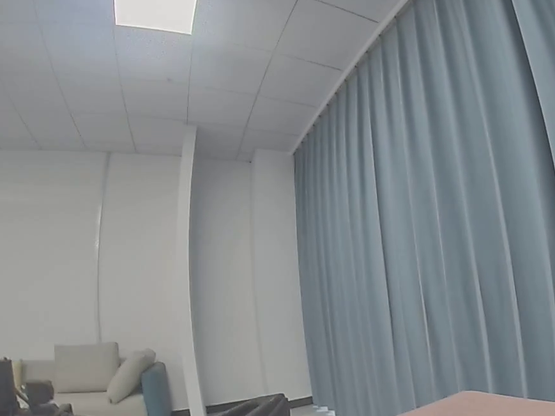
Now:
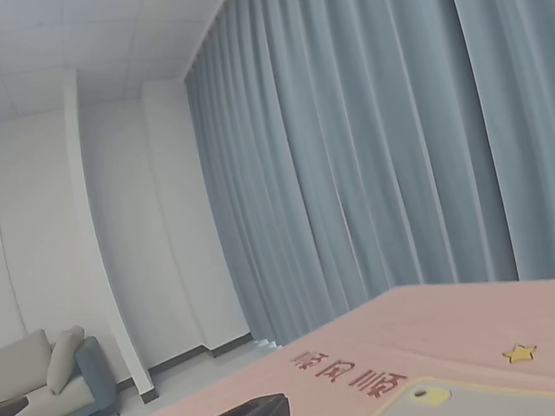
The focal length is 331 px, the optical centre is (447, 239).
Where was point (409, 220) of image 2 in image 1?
[485, 320]
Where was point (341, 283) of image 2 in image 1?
[410, 370]
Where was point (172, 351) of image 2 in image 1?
[233, 396]
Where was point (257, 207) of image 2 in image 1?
[342, 282]
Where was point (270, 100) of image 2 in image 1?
[368, 188]
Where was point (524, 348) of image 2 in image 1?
out of view
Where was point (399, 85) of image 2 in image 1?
[488, 193]
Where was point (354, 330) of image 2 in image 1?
out of view
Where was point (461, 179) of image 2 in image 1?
[539, 288]
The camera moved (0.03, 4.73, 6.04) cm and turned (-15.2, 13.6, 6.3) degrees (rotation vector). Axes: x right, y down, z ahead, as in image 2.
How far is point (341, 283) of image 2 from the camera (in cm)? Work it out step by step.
In image 1: (410, 370)
Lens distortion: too large to triangulate
Depth ≈ 172.6 cm
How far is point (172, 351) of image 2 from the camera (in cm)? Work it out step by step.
In image 1: (233, 396)
Lens distortion: too large to triangulate
Depth ≈ 248.1 cm
